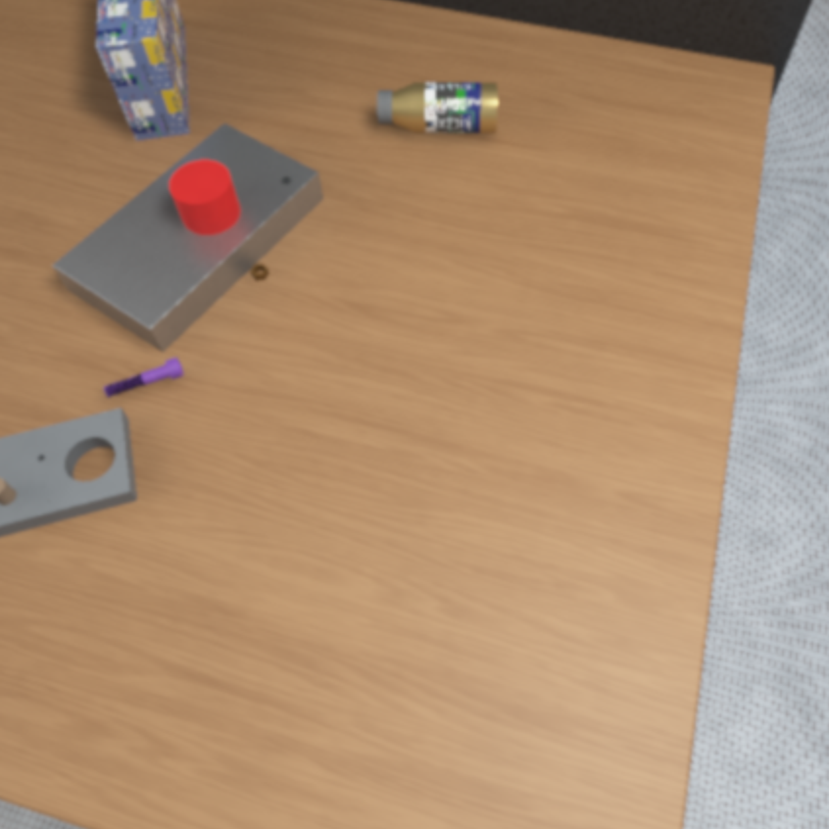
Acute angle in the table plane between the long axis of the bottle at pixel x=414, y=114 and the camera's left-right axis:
2 degrees
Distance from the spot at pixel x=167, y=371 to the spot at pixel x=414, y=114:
0.320m
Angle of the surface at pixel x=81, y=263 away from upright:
90 degrees
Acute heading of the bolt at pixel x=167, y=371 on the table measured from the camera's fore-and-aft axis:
72 degrees
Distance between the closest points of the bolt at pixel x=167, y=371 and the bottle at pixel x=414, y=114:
0.293m
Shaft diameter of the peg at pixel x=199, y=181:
0.048m
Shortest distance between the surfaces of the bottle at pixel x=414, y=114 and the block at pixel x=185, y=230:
0.091m
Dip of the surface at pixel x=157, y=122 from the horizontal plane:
90 degrees
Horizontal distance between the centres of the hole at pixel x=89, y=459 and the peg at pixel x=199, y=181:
0.225m
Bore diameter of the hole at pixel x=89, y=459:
0.035m
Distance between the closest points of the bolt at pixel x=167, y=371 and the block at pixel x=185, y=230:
0.016m
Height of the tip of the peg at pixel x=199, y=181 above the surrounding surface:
0.036m
